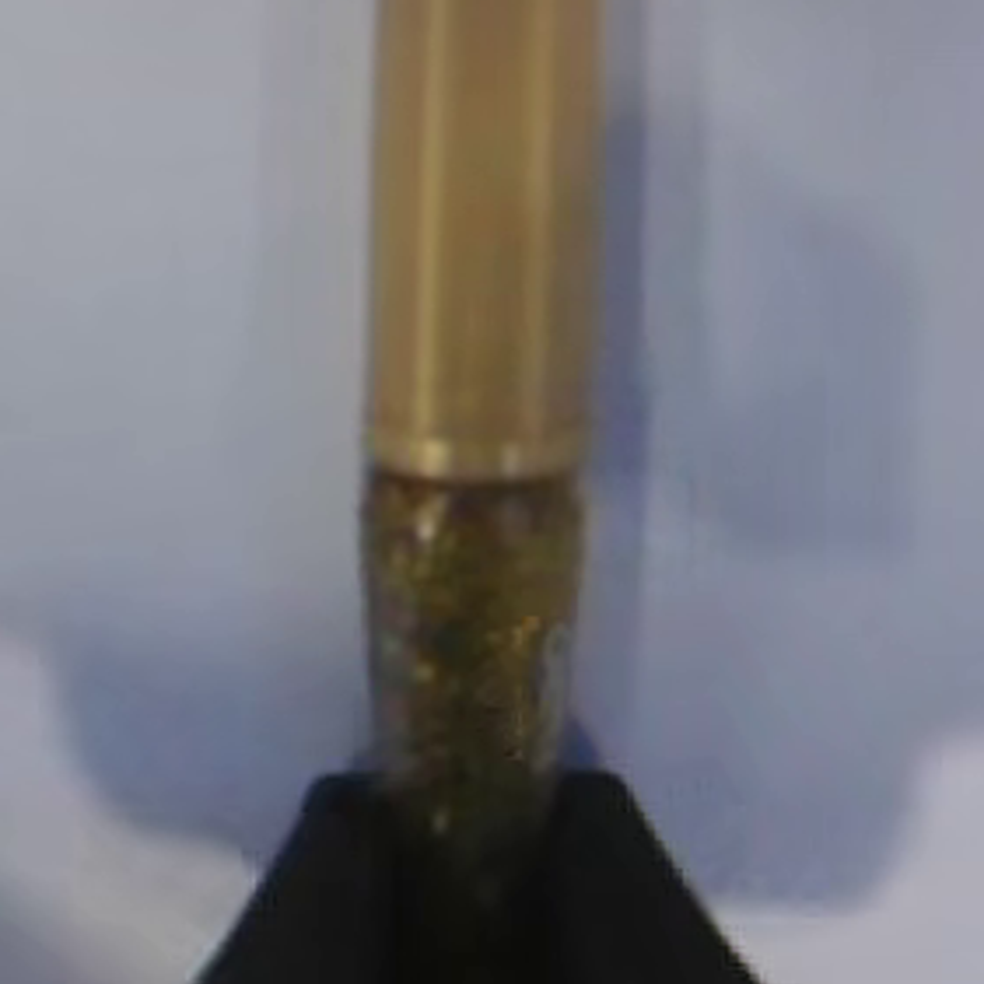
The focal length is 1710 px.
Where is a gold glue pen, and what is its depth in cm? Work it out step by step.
Pixel: (484, 148)
Opposite edges: (368, 630), (568, 637)
Apparent span = sqrt((568 - 368)^2 + (637 - 630)^2) = 200 px
Physical span ≈ 1.2 cm
Distance = focal length * physical span / apparent span = 1710 * 1.2 / 200 = 10.3 cm
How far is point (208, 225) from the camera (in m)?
0.109
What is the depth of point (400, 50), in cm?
9.6
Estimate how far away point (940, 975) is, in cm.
12.1
